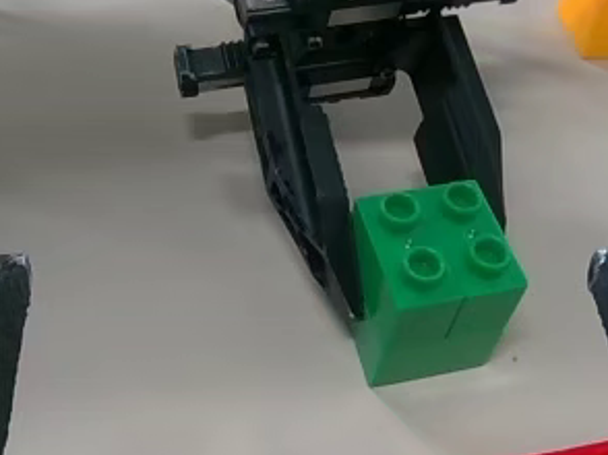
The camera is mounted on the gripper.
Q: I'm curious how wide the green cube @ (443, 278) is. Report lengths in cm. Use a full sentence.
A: To grasp the green cube @ (443, 278), the gripper must open about 3.5cm.
